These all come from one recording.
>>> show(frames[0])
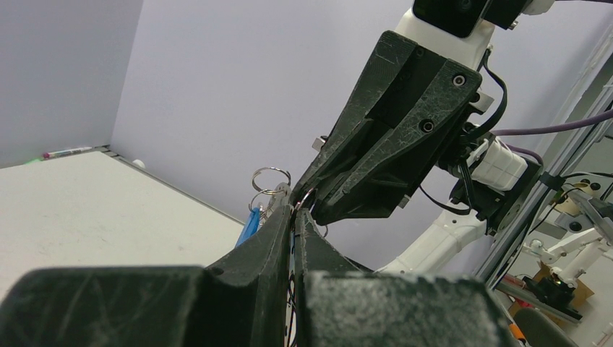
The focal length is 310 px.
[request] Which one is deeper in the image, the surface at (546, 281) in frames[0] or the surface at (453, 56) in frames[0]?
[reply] Of the surface at (453, 56) in frames[0] and the surface at (546, 281) in frames[0], the more remote from the camera is the surface at (546, 281) in frames[0].
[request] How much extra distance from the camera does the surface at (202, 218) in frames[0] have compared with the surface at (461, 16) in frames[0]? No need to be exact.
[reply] Relative to the surface at (461, 16) in frames[0], the surface at (202, 218) in frames[0] is further back by 559 mm.
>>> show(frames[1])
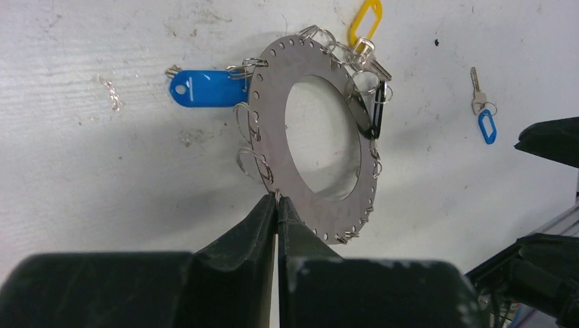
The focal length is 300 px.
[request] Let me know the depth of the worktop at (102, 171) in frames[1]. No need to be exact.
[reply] From the look of it, the worktop at (102, 171) in frames[1] is 166 mm from the camera.
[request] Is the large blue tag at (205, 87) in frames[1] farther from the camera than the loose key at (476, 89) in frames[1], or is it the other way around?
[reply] As for the large blue tag at (205, 87) in frames[1] and the loose key at (476, 89) in frames[1], the farther away is the loose key.
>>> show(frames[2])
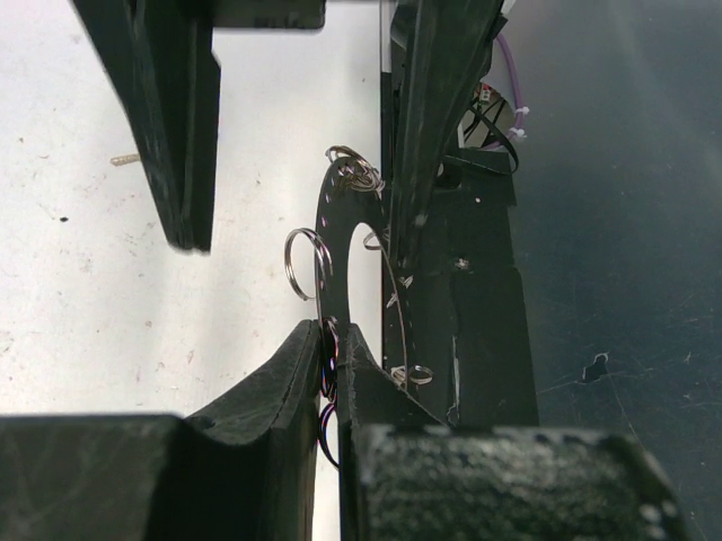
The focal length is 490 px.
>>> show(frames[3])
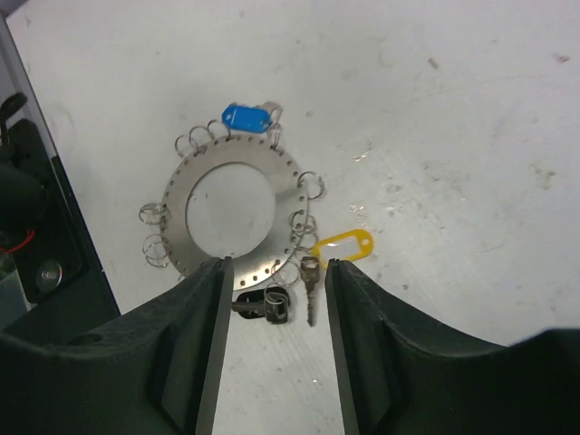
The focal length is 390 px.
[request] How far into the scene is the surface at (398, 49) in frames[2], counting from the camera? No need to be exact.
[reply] The surface at (398, 49) in frames[2] sits 544 mm from the camera.
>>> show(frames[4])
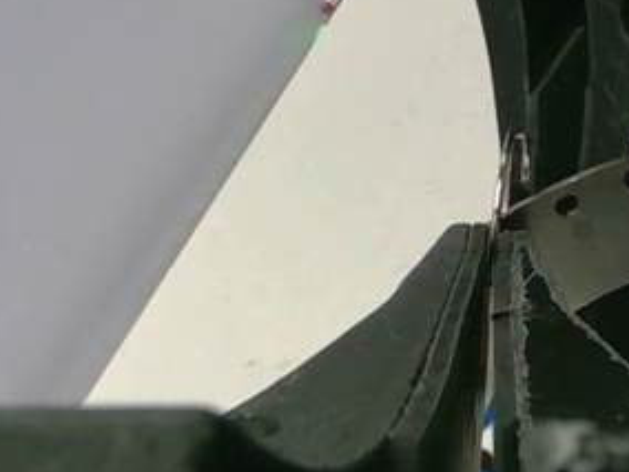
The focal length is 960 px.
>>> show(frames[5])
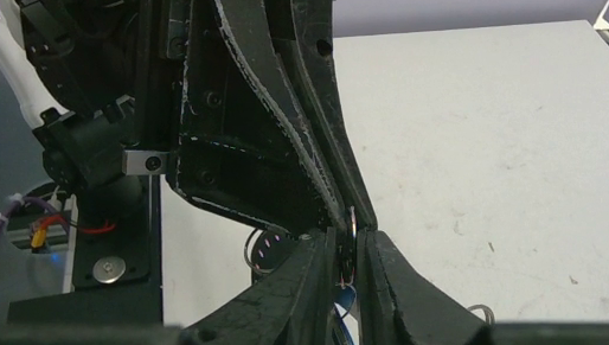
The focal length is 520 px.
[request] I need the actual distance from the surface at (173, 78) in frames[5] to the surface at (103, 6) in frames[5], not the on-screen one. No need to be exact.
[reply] The distance from the surface at (173, 78) in frames[5] to the surface at (103, 6) in frames[5] is 88 mm.
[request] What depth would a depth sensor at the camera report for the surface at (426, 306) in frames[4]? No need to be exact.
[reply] The camera depth at the surface at (426, 306) in frames[4] is 108 mm.
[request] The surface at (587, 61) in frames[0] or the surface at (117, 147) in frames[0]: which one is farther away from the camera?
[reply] Between the surface at (587, 61) in frames[0] and the surface at (117, 147) in frames[0], the one lying at greater depth is the surface at (117, 147) in frames[0].
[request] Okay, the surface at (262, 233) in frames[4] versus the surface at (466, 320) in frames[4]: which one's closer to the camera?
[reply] Looking at the surface at (262, 233) in frames[4] and the surface at (466, 320) in frames[4], the camera sits closer to the surface at (466, 320) in frames[4].
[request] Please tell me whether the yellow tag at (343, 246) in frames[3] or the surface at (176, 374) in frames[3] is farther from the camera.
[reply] When the yellow tag at (343, 246) in frames[3] and the surface at (176, 374) in frames[3] are compared by camera distance, the farther is the yellow tag at (343, 246) in frames[3].
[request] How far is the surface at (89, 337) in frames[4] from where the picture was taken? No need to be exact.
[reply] The distance between the lens and the surface at (89, 337) in frames[4] is 840 mm.
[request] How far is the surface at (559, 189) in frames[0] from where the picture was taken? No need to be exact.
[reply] The surface at (559, 189) in frames[0] is at a depth of 625 mm.
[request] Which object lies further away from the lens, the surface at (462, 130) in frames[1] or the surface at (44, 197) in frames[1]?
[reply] As for the surface at (462, 130) in frames[1] and the surface at (44, 197) in frames[1], the farther away is the surface at (462, 130) in frames[1].
